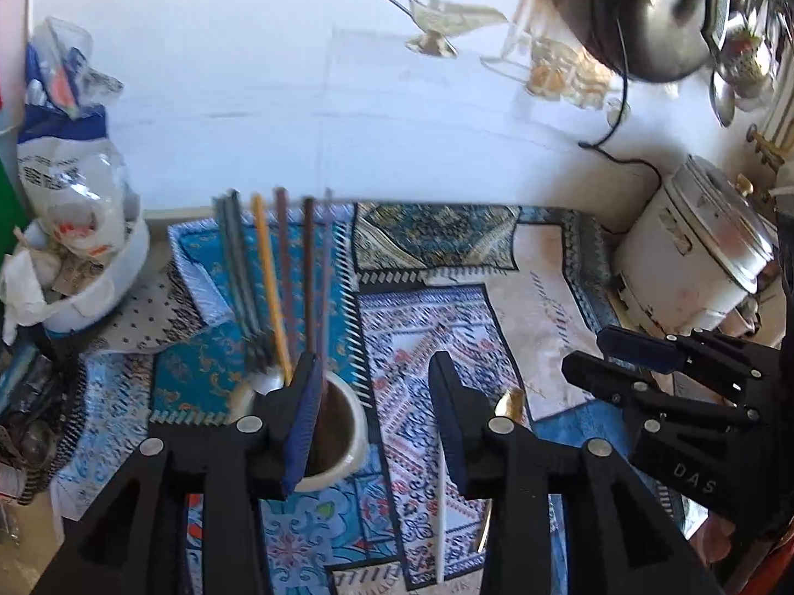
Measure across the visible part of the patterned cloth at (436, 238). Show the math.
Real span: about 8.4 cm
Edges: (436, 268), (437, 205)
Span in the image = sqrt((437 - 436)^2 + (268 - 205)^2) = 63 px
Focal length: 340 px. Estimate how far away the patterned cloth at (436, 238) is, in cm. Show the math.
Distance from the camera = focal length * real span / span in the image = 340 * 8.4 / 63 = 45.3 cm
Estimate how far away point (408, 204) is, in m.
0.42
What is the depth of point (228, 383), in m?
0.30
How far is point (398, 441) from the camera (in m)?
0.29
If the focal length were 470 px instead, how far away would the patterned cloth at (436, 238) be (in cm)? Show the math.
Distance from the camera = focal length * real span / span in the image = 470 * 8.4 / 63 = 62.7 cm
